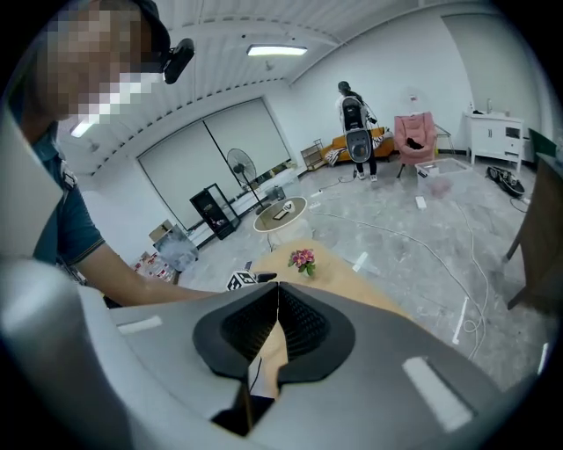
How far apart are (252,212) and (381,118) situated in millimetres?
3800

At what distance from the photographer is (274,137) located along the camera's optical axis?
347.4 cm

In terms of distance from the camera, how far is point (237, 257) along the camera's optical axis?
1.97m

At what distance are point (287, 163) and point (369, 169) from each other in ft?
7.42

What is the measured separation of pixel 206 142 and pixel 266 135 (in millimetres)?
1628

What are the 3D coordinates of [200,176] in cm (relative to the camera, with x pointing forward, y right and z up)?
(281.8, -193.0, 105.0)

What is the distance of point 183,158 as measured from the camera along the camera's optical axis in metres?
2.53

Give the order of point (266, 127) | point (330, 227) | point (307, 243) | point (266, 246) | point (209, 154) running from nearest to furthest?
point (307, 243) → point (330, 227) → point (266, 246) → point (209, 154) → point (266, 127)

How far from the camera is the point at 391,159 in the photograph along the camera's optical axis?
2.20 metres

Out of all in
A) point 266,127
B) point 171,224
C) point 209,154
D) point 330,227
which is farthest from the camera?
point 266,127

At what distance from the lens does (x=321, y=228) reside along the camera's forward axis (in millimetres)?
1558

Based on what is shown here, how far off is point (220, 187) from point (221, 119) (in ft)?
5.77

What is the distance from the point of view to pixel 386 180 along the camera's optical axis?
1.72 m

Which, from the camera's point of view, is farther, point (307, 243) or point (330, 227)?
point (330, 227)

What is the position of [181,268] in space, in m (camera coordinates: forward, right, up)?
(2.323, -2.078, -1.016)

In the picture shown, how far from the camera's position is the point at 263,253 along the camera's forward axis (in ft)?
5.79

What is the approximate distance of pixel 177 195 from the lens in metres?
2.64

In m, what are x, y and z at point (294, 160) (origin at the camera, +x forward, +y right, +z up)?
(3.813, 0.400, 1.805)

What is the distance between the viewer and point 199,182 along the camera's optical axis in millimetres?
2841

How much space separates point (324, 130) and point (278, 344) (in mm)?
4565

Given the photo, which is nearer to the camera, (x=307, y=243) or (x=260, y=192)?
(x=307, y=243)

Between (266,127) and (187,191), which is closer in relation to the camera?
(187,191)

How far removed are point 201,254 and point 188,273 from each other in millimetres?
532
